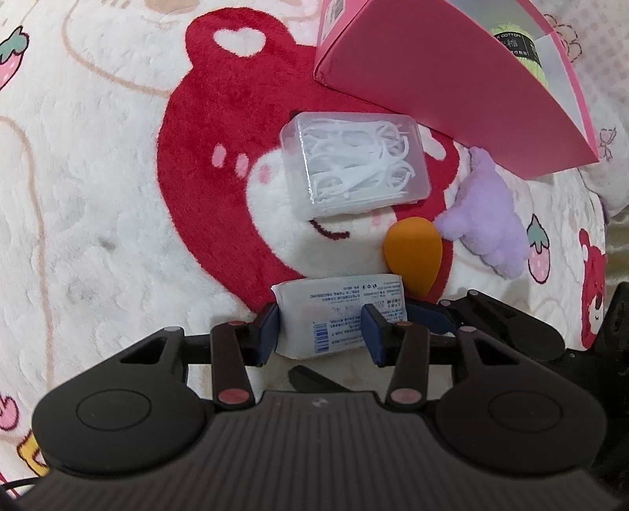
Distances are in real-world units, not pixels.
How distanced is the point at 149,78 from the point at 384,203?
168 mm

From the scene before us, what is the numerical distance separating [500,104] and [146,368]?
23.9 centimetres

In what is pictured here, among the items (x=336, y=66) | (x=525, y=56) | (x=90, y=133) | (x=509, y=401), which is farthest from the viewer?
(x=525, y=56)

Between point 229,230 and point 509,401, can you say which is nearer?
point 509,401

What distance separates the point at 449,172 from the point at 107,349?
26.9 cm

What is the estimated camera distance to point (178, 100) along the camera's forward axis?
146 mm

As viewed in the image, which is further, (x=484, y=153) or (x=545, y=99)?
(x=484, y=153)

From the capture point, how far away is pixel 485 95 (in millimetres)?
157

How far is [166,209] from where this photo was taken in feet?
0.452

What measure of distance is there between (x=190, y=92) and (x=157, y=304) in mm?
123

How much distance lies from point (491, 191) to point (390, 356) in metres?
0.169

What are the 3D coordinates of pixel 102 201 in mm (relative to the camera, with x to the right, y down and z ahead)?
(-115, -22, 124)

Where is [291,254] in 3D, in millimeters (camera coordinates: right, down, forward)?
(-15, 6, 165)

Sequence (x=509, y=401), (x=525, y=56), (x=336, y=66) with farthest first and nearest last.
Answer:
(x=525, y=56) > (x=336, y=66) > (x=509, y=401)

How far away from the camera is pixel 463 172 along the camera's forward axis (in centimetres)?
23.2

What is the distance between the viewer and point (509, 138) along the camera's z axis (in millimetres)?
204

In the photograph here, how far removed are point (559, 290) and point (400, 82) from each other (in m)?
0.332

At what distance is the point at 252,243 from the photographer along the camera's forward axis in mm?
155

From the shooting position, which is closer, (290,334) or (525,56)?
(290,334)

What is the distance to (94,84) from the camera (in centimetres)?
12.5

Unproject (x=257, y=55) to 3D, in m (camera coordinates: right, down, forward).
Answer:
(-0.041, -0.129, 0.168)

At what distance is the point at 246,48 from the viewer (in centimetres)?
16.5

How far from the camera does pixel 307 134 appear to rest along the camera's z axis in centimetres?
14.6
